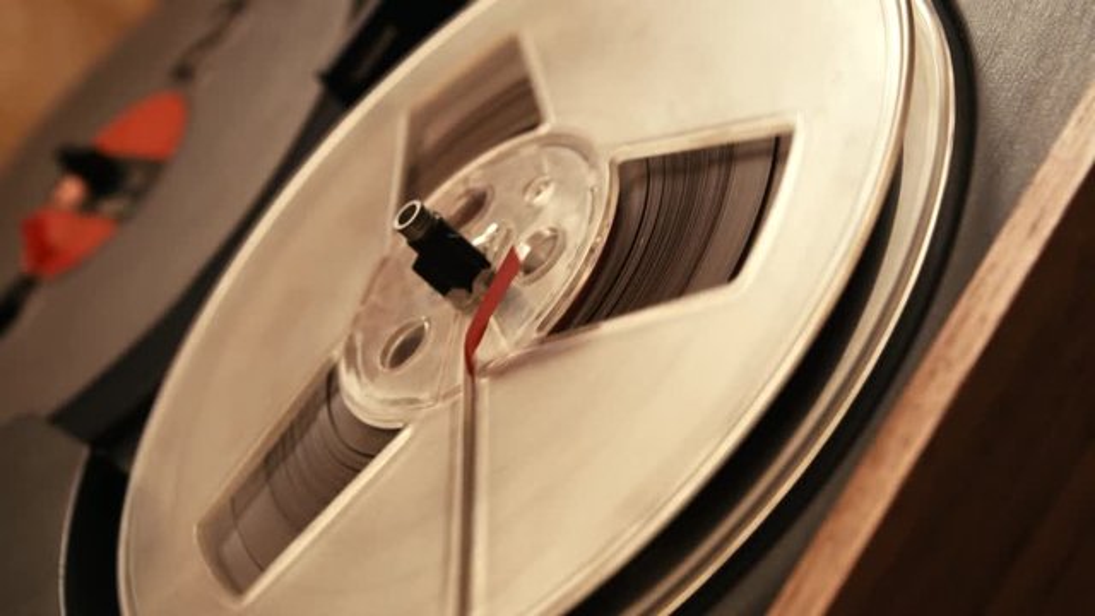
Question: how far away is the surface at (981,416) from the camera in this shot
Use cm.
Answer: 25.2 centimetres

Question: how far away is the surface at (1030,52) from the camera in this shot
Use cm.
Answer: 28.5 centimetres

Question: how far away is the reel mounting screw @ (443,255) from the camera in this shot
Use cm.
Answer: 30.6 centimetres

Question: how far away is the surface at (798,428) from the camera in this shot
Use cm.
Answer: 26.5 centimetres

